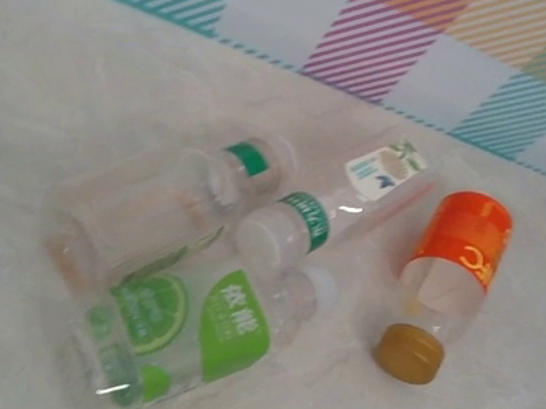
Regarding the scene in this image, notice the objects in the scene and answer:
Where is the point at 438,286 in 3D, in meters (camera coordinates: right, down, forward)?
(0.110, 0.055, 0.363)

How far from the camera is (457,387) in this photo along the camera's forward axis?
38.2 centimetres

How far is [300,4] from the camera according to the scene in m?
0.46

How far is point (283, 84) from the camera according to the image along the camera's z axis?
46.8cm

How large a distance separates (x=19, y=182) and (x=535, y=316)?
41.8 cm

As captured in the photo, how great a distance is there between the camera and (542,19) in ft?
1.53

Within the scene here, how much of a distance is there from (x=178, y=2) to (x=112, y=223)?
0.824 feet

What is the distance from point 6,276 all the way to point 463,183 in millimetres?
402

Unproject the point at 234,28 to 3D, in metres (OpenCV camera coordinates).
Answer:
(-0.033, -0.150, 0.472)

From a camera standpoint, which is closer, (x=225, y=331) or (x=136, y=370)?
(x=136, y=370)

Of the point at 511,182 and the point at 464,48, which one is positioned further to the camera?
the point at 511,182

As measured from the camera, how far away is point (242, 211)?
323mm

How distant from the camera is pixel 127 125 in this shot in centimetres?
36.8

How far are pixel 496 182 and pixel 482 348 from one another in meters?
0.19

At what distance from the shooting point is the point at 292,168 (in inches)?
14.08

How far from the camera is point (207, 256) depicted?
30.2 cm

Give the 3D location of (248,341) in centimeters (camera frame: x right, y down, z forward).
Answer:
(-1.2, 6.8, 26.2)

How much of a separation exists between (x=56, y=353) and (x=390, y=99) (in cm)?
39.1

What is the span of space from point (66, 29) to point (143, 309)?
0.24 metres

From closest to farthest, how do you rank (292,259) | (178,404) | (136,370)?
(136,370) → (178,404) → (292,259)

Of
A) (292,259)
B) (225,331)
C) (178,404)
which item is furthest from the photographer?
(292,259)

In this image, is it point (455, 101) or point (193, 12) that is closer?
point (193, 12)

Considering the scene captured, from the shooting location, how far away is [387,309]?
0.39m
